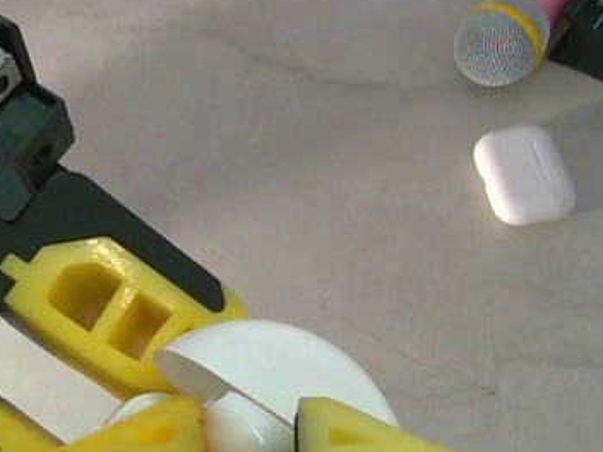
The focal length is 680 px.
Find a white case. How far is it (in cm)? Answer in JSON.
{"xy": [519, 166], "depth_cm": 37.4}
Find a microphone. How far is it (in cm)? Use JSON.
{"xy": [501, 41], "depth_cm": 39.1}
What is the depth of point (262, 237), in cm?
40.6
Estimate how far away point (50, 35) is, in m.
0.517
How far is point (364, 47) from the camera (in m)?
0.458
